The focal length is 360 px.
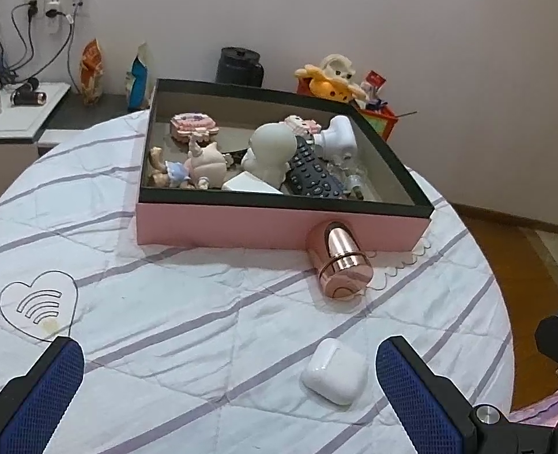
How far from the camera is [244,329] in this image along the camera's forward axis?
254mm

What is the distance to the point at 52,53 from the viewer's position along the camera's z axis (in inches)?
38.20

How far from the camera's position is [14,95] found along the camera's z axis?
859 millimetres

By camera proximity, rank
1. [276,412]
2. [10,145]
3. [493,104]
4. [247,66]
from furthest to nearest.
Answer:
[493,104]
[247,66]
[10,145]
[276,412]

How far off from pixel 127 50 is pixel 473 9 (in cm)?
141.1

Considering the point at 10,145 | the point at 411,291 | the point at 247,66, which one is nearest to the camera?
the point at 411,291

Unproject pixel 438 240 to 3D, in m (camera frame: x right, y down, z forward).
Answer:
(0.197, 0.015, 0.407)

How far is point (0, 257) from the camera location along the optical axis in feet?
0.74

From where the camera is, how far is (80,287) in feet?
0.77

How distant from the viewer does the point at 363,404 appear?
0.23 m

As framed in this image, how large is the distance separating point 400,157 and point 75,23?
1486 mm

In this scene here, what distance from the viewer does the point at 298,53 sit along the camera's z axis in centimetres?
120.3

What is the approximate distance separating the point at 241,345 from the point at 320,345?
0.189ft

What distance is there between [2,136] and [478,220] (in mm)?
2461

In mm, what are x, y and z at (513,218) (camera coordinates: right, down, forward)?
(1696, -72, 2144)

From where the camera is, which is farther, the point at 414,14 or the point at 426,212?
the point at 414,14

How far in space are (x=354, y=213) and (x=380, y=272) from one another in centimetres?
6.8

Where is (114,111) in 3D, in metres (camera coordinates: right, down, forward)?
(-0.533, -0.389, 1.042)

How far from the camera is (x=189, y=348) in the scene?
229 millimetres

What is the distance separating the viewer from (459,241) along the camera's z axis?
417 millimetres

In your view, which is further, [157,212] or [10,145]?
[10,145]

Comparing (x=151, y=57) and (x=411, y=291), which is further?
(x=151, y=57)

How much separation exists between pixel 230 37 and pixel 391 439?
1237 millimetres
